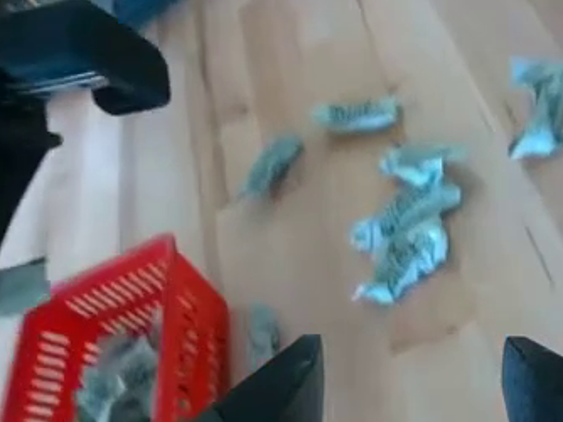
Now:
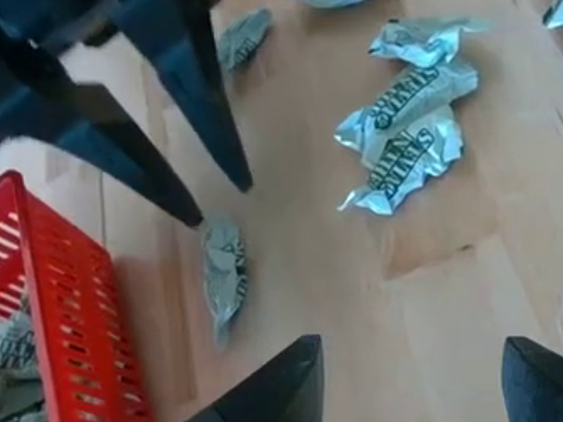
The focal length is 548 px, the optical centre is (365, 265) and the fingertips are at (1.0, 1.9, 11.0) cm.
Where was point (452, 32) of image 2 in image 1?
[438, 159]
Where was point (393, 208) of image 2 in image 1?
[394, 299]
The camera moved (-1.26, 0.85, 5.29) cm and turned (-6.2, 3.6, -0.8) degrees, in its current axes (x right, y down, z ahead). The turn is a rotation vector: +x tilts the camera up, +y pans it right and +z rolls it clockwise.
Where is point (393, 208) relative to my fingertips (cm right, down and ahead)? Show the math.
Same point in image 1: (394, 299)
Lens distortion: small
Corrected for the turn = (394, 299) rotated by (6.2, -3.6, 0.8) degrees = (359, 240)
Parallax in x = 359 − 393 = -34 px
Pixels from centre = 359 − 365 = -6 px
Depth = (focal length × move right − pixels from centre × move ahead) ÷ parallax = (548 × (-1.26) − (-6) × 5.29) ÷ (-34) = (-690.48 − (-31.74)) ÷ (-34) = -658.74 ÷ (-34) = 19.4 cm
Right of the camera = (x − centre x) × depth ÷ focal length = (393 − 365) × 19.4 ÷ 548 = 1.0 cm
Down from the camera = (y − centre y) × depth ÷ focal length = (208 − 265) × 19.4 ÷ 548 = -2.0 cm
Offset = (right, down, depth) − fingertips = (1.0, -2.0, 19.4) − (1.0, 1.9, 11.0) = (0.0, -3.9, 8.4) cm
Between the fingers? no
